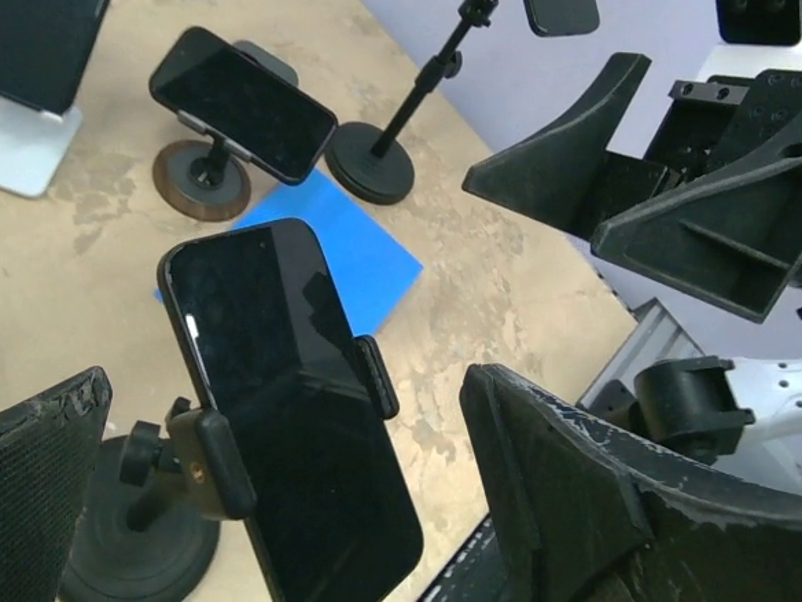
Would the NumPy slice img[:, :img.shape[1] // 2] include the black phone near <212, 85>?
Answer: yes
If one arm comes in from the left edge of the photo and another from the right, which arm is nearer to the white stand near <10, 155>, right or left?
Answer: left
